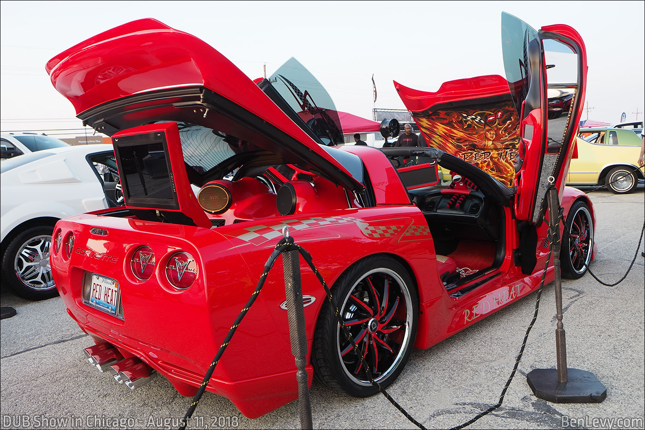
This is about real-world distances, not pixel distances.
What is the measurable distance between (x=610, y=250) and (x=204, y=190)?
4.72 m

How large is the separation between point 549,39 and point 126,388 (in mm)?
3585

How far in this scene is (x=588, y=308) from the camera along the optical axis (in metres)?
3.46

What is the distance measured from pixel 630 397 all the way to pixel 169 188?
253 cm

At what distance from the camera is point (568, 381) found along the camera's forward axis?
2400mm

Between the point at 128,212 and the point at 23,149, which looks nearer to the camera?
the point at 128,212

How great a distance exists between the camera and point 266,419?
2234mm

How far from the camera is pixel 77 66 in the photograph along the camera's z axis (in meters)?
1.90

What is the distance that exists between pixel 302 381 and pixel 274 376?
424 millimetres

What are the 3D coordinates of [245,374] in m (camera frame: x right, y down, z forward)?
(-0.33, 0.68, 1.90)

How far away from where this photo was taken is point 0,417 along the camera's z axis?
7.98ft

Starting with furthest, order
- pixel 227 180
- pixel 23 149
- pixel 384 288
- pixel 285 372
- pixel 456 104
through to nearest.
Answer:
1. pixel 23 149
2. pixel 456 104
3. pixel 227 180
4. pixel 384 288
5. pixel 285 372

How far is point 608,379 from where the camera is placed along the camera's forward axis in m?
2.43

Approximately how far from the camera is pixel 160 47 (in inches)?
68.9

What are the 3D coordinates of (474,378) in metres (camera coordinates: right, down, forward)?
(0.86, 0.93, 2.53)

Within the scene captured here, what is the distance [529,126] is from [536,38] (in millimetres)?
610

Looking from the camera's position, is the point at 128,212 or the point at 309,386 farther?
the point at 128,212

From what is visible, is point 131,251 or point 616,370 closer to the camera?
point 131,251

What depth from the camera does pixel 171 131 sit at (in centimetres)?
206

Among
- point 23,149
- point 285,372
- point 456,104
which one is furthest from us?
point 23,149

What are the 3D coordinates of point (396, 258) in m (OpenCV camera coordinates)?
(0.41, 0.24, 2.47)

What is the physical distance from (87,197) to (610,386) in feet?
16.3

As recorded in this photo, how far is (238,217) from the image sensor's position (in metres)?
2.88
